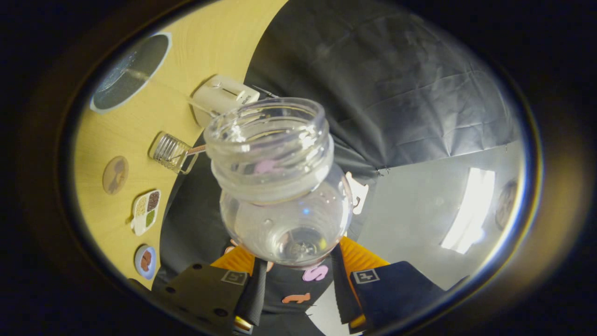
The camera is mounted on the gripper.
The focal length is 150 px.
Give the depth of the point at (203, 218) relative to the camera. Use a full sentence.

Seen from the camera, the point at (203, 218) lies at a depth of 62 centimeters.

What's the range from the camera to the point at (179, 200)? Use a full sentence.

The camera is separated from the point at (179, 200) by 57 centimeters.

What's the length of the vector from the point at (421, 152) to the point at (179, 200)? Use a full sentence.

The segment joining the point at (421, 152) and the point at (179, 200) has a length of 172 centimeters.

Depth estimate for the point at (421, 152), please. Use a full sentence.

Measured from the camera, the point at (421, 152) is 100 centimeters away.

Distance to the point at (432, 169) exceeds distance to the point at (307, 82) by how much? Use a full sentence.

The extra depth of the point at (432, 169) over the point at (307, 82) is 41 centimeters.

